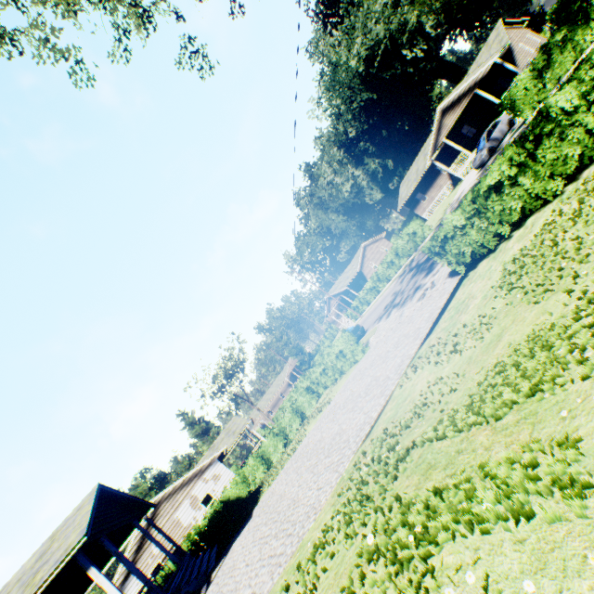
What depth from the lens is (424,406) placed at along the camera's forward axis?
588 centimetres

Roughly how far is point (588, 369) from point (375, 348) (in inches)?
583

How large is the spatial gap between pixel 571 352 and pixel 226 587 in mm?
11019

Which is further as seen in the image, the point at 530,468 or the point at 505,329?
the point at 505,329

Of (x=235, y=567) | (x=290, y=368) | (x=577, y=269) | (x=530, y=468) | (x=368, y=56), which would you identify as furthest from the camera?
(x=290, y=368)

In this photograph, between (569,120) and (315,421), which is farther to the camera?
(315,421)

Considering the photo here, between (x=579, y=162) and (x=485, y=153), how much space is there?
20885 mm

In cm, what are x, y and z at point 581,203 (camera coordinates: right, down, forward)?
(631, -207, 659)

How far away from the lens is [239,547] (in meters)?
11.2

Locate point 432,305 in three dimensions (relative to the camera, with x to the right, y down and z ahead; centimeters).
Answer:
(541, 35, 1182)

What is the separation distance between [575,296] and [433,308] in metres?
7.19

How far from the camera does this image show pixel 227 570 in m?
10.3

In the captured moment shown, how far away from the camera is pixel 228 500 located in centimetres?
2180

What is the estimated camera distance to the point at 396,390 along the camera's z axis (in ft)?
27.5

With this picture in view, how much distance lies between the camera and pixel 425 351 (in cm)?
866

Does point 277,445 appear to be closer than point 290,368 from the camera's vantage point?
Yes

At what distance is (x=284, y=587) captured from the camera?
509cm

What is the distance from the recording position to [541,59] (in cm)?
1792

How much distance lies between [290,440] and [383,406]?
18.8 meters

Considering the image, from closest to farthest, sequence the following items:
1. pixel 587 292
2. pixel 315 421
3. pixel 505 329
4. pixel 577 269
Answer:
pixel 587 292, pixel 577 269, pixel 505 329, pixel 315 421

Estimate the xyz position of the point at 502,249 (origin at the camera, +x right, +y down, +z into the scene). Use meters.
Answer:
(6.54, -1.52, 9.45)

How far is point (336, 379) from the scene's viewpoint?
25.4 metres

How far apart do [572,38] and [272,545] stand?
28103mm
